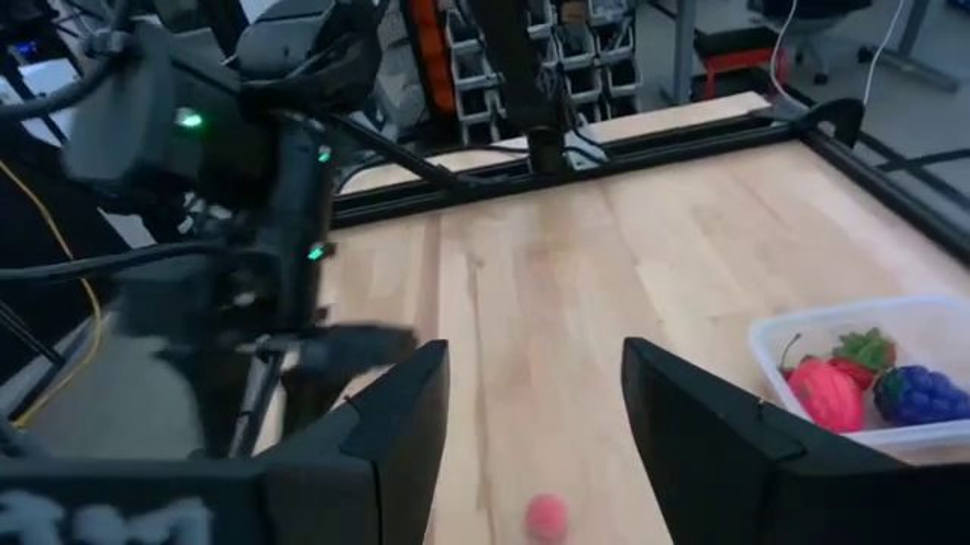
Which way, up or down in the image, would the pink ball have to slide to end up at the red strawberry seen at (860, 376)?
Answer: up
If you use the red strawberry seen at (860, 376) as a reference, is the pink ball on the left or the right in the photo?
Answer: left
